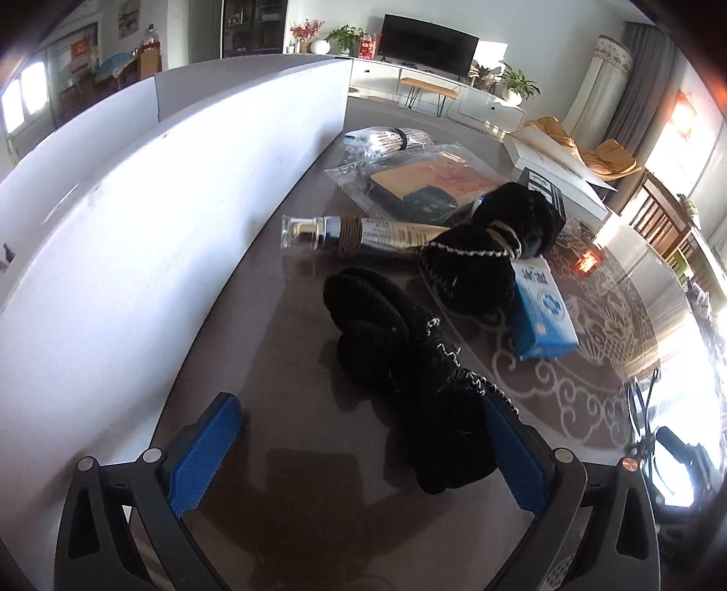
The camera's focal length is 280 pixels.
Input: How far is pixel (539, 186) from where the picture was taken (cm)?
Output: 23.2 cm.
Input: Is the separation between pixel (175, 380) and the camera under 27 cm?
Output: Yes.
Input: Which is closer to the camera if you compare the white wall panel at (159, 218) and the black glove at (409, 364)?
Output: The white wall panel.
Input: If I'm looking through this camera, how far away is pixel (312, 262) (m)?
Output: 0.168 m.
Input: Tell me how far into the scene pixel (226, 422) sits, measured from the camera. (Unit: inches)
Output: 3.7 in.
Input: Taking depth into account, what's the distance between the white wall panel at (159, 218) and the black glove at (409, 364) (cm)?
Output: 11.3 cm.
